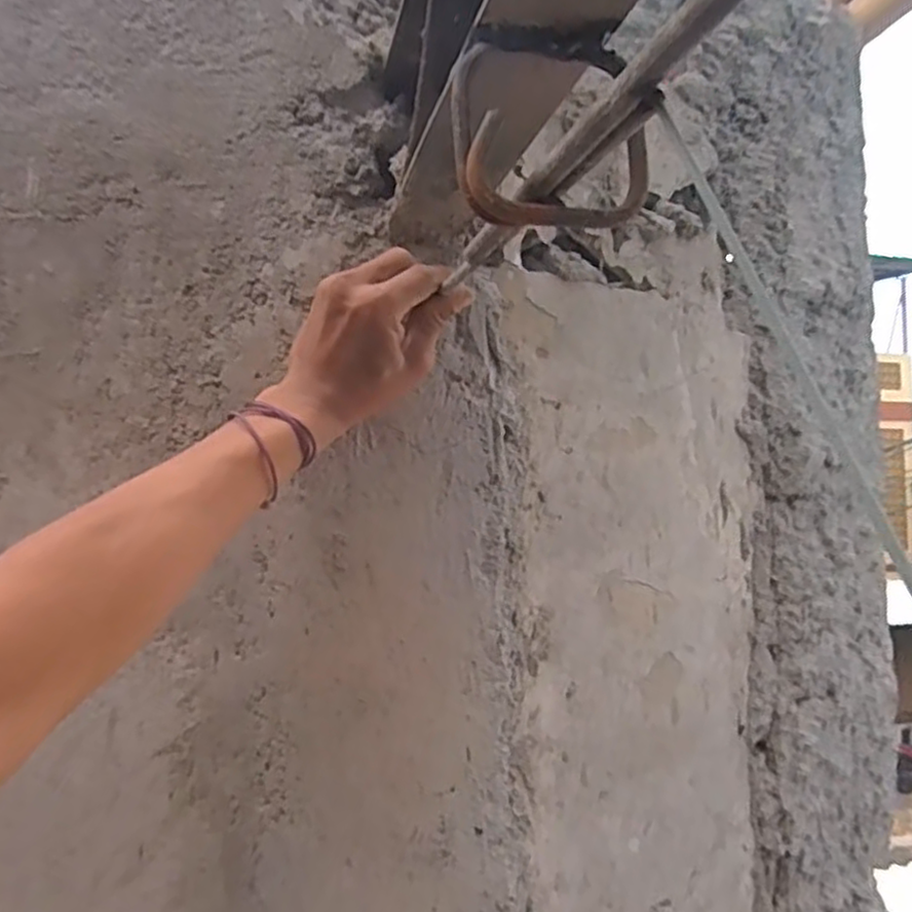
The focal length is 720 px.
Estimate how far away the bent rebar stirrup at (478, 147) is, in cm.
28.6
